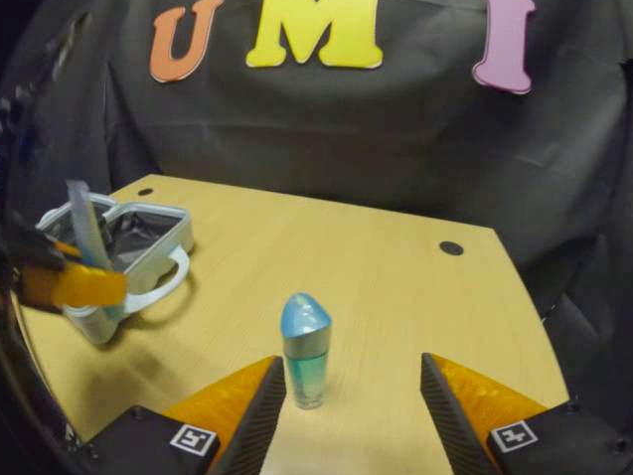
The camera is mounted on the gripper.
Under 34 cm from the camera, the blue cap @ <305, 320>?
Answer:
yep
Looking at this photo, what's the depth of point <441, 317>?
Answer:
approx. 42.1 cm
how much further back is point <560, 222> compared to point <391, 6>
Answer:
approx. 16.7 cm
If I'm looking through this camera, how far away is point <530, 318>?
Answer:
approx. 40.5 cm
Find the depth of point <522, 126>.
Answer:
approx. 57.6 cm
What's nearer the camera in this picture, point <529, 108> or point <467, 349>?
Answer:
point <467, 349>
